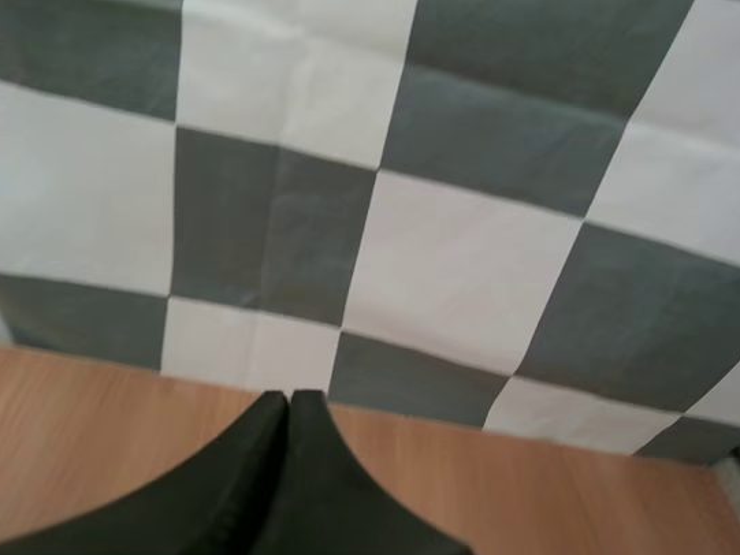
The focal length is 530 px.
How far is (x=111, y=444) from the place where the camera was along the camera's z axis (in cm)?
49.0

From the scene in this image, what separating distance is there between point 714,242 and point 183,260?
41.1 cm

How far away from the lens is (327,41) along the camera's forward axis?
1.095 feet

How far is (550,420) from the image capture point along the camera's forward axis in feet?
1.684

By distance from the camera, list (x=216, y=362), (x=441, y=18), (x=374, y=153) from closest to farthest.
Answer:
(x=441, y=18)
(x=374, y=153)
(x=216, y=362)

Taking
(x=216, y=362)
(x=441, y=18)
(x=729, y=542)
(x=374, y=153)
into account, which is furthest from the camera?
(x=729, y=542)

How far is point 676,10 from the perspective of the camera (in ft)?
1.107

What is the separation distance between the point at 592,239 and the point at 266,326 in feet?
0.898

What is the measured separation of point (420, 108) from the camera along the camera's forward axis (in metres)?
0.358

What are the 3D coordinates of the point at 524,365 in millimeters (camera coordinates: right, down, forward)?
(137, 79, 478)

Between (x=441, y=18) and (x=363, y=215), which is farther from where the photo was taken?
(x=363, y=215)

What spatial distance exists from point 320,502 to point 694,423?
559 mm

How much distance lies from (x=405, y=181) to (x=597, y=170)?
13.9 centimetres

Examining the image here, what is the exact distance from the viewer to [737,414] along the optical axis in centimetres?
50.8

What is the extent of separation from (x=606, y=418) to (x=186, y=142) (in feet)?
1.468

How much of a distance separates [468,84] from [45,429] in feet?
1.566

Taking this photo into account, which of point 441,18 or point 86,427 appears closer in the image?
point 441,18

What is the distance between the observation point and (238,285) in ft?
1.403

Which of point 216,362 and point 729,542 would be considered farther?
point 729,542

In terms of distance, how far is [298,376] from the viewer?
1.588ft

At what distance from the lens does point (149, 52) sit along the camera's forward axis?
34.2 centimetres

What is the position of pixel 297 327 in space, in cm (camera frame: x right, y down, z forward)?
(-6.2, 4.2, 45.3)

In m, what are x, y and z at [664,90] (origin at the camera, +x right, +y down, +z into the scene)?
(0.199, -0.127, 0.359)
